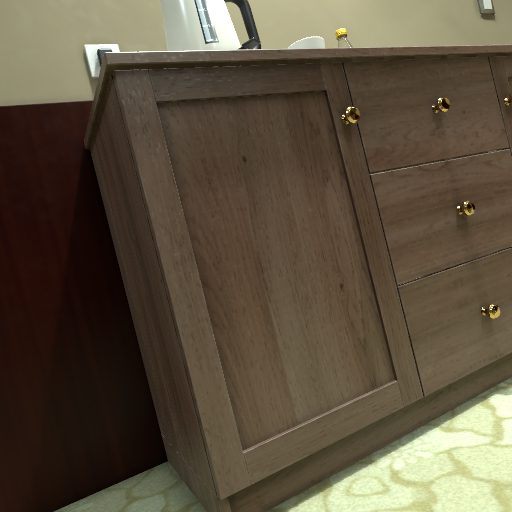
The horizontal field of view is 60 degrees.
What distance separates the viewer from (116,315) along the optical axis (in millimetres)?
1055

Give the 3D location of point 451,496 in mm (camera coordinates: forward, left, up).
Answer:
(688, -304, -375)

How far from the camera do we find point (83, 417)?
100.3 centimetres

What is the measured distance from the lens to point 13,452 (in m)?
0.939

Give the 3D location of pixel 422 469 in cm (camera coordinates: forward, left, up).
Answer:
(77.9, -29.3, -37.6)

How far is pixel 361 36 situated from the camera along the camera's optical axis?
1492mm

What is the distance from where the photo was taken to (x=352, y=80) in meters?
0.904

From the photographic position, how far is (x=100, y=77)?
741 mm

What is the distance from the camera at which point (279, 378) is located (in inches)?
30.62

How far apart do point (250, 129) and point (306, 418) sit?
530mm

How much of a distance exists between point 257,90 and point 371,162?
27.7cm

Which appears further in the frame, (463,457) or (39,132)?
(39,132)

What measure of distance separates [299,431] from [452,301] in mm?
451

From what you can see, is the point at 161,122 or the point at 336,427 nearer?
the point at 161,122

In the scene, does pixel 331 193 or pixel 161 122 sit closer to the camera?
pixel 161 122

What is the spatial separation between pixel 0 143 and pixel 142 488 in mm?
825

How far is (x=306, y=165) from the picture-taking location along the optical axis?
845mm

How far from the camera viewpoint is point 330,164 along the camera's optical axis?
87.0cm

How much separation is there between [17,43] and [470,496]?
1290 mm

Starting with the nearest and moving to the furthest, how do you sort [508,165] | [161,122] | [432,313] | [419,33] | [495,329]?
[161,122]
[432,313]
[495,329]
[508,165]
[419,33]

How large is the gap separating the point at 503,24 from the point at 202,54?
1.672 meters

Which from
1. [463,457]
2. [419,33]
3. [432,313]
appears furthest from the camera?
[419,33]

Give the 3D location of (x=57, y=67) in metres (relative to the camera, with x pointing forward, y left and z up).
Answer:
(1.067, 0.479, 0.455)
